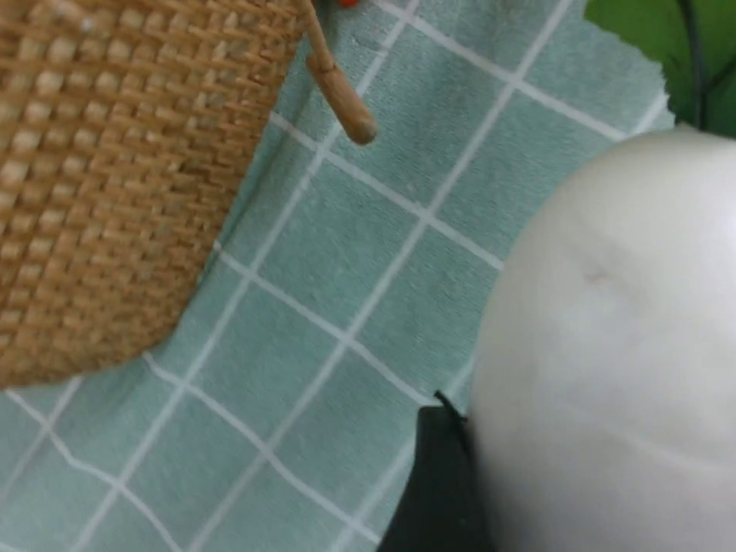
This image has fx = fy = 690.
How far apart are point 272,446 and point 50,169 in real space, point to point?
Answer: 11.0 centimeters
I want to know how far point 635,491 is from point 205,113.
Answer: 16.2 centimeters
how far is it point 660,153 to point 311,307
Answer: 14.3 centimeters
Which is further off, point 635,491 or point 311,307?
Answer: point 311,307
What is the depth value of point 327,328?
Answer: 22.1 centimeters
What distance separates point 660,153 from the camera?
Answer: 9.4 centimeters
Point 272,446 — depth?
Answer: 22.5 centimeters
